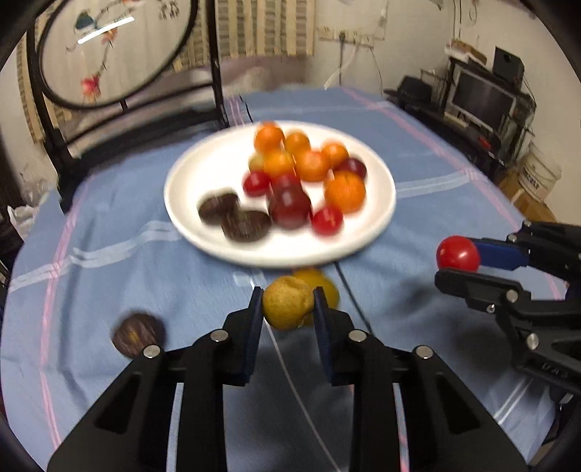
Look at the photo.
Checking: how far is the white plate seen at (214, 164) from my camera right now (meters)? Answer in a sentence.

The white plate seen at (214, 164) sits 0.275 meters from the camera.

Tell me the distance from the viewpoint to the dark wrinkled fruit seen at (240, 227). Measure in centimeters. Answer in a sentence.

The camera sees the dark wrinkled fruit seen at (240, 227) at a depth of 18.5 centimeters.

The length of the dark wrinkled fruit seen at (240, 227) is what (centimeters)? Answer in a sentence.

The longest visible dimension of the dark wrinkled fruit seen at (240, 227) is 4.3 centimeters.

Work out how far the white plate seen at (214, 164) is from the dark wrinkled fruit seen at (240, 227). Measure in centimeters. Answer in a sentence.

The distance from the white plate seen at (214, 164) to the dark wrinkled fruit seen at (240, 227) is 13.9 centimeters.

